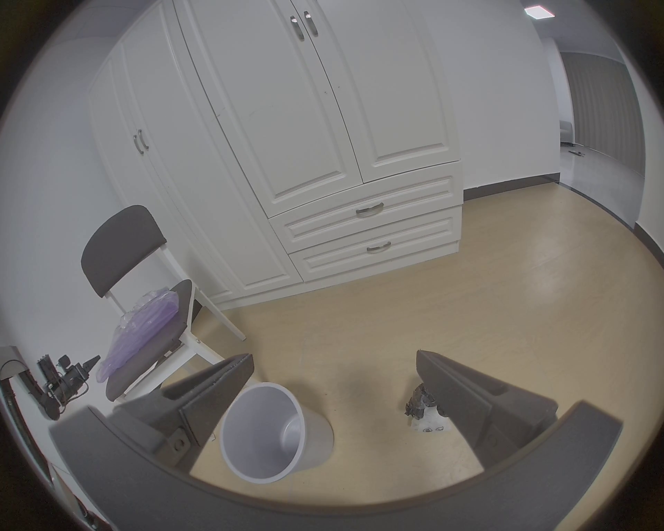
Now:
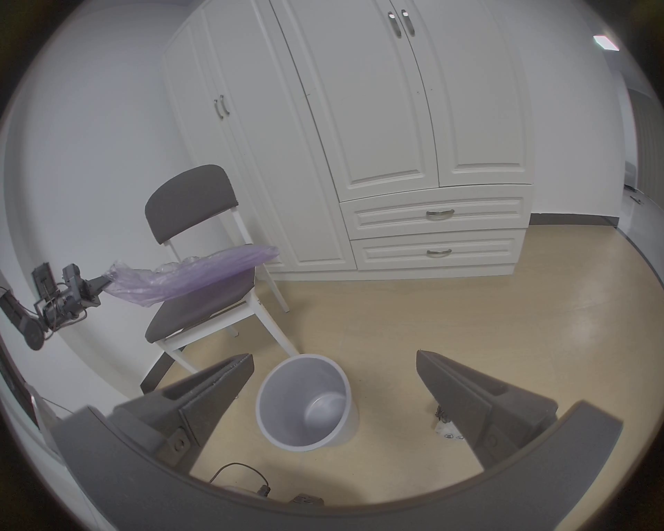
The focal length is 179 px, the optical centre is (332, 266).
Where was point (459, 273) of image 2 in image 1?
[404, 263]
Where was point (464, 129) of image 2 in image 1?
[378, 120]
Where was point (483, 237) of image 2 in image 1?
[419, 222]
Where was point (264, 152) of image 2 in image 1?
[186, 182]
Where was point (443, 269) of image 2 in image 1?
[388, 262]
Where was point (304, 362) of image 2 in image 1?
[257, 392]
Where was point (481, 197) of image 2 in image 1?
[408, 185]
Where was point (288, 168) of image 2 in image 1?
[212, 194]
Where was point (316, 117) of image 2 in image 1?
[228, 136]
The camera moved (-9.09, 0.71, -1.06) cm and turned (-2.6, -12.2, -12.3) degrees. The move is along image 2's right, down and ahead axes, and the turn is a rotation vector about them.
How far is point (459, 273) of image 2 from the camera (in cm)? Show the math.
Match in image 1: (404, 263)
Lens distortion: too large to triangulate
Depth by eye ≈ 74.9 cm
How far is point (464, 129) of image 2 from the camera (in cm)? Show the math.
Match in image 1: (378, 120)
Lens distortion: too large to triangulate
Depth by eye ≈ 41.6 cm
